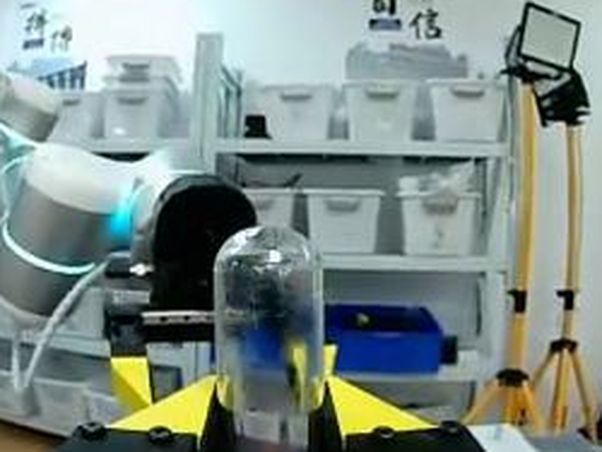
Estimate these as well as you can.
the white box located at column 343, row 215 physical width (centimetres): 24.5
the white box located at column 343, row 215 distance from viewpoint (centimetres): 182.6
